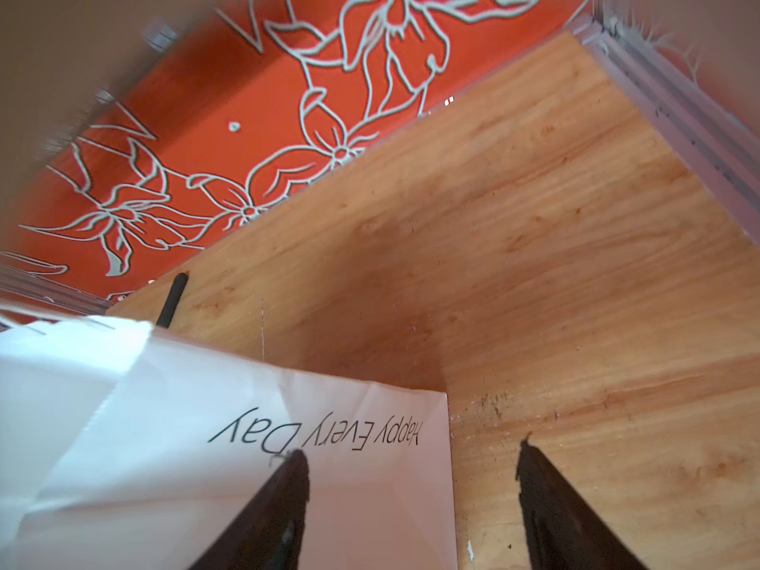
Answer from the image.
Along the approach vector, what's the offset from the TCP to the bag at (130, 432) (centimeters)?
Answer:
1.7cm in the pointing direction.
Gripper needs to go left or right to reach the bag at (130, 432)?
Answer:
My answer: left.
